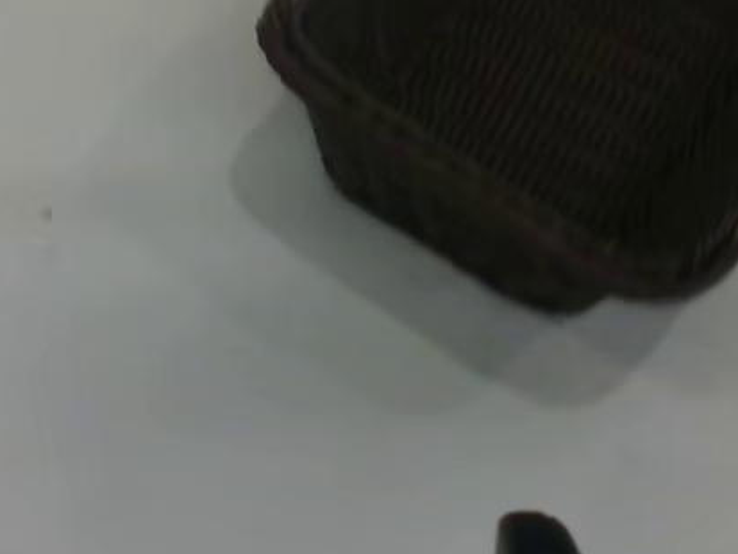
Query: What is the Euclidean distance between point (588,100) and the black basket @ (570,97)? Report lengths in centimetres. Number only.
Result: 0.8
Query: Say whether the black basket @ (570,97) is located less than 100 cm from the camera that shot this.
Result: Yes
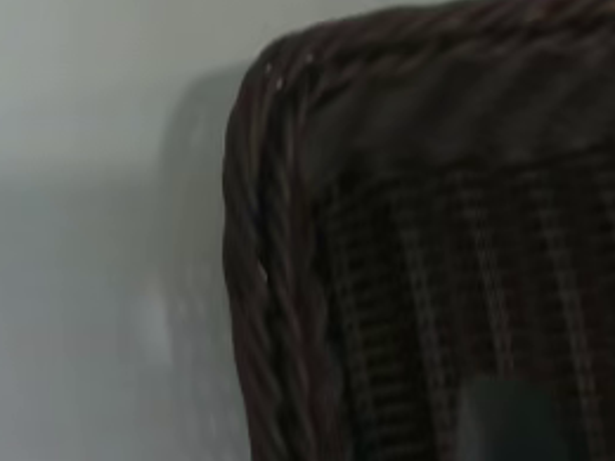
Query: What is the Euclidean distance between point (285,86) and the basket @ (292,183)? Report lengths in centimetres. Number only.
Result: 2.3
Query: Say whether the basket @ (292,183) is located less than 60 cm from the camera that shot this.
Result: Yes
